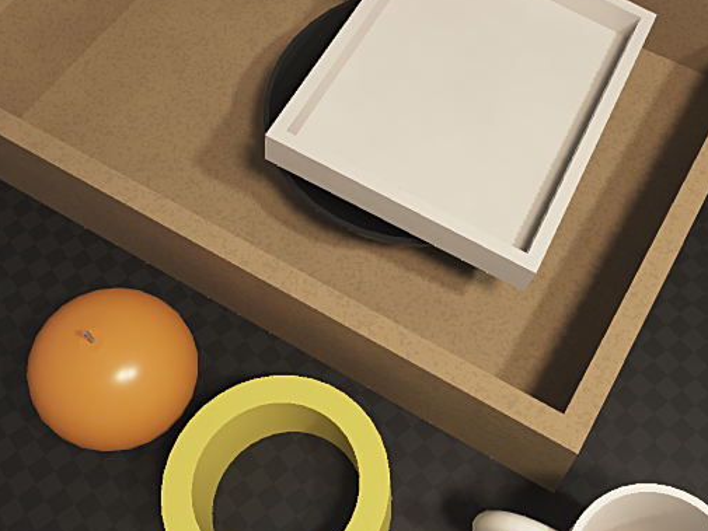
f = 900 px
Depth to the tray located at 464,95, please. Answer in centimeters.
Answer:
47.9 cm
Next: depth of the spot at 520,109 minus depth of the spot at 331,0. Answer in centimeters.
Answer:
-12.5 cm
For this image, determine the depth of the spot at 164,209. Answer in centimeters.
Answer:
45.2 cm
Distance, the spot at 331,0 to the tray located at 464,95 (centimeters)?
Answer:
17.0 cm
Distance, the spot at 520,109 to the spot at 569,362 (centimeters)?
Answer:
13.9 cm
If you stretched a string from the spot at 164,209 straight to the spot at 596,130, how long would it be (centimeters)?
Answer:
22.2 cm
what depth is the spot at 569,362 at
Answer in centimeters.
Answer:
48.0 cm
